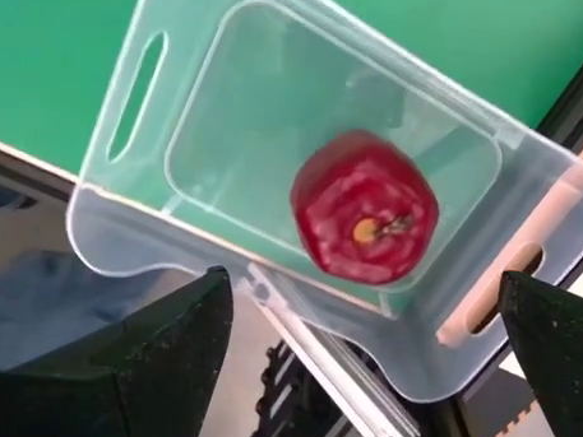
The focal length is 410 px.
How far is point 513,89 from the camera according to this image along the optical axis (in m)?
0.221

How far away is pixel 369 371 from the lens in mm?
224

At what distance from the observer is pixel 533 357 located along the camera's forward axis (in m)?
0.085

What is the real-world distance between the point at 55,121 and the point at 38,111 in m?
0.010

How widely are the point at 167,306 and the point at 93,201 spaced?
133mm

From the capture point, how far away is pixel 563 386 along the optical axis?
7.6 centimetres

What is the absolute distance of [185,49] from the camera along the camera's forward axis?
22.2 centimetres

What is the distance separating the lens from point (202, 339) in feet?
0.285

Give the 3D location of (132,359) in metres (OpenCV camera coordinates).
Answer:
(-0.024, 0.021, 0.064)

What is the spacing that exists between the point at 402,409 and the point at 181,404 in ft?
0.563

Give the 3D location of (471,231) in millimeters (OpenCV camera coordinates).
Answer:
(113, 8, 247)

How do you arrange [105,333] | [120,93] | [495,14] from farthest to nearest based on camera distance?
[495,14] → [120,93] → [105,333]

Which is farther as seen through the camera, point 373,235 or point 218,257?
point 218,257

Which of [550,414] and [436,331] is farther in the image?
[436,331]

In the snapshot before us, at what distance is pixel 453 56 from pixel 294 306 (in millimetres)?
166

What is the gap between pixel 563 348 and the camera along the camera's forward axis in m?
0.076

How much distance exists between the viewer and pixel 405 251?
6.94 inches
